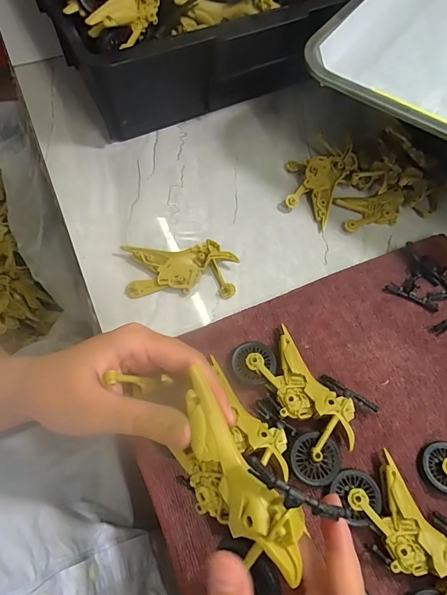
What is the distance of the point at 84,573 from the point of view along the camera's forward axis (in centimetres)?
27.4

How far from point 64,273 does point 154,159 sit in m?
0.17

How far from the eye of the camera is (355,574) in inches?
6.61

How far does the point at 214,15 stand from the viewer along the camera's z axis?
36.6cm

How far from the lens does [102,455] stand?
39.6 centimetres

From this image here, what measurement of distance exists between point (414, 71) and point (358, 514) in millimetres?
373

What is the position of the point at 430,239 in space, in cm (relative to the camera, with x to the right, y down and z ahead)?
(20.1, -5.6, 37.9)

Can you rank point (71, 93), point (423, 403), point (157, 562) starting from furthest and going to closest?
point (71, 93) → point (157, 562) → point (423, 403)

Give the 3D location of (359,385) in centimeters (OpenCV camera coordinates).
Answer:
(11.3, 7.3, 32.3)

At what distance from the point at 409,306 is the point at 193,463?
25.0cm

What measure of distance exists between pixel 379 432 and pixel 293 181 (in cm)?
26.1

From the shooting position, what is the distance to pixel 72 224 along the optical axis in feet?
1.25

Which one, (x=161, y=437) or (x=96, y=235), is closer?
(x=161, y=437)

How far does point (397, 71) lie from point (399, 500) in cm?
35.6

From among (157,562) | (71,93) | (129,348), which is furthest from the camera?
(71,93)

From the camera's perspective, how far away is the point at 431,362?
333 mm

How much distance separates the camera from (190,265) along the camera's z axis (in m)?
0.36

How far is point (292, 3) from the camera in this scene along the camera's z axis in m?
0.37

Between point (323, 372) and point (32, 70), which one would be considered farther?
point (32, 70)

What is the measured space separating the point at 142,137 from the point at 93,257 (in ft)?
0.52

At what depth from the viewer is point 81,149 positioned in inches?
16.60

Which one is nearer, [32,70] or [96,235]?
[96,235]

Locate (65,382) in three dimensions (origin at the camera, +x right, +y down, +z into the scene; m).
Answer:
(-0.086, 0.046, 0.212)
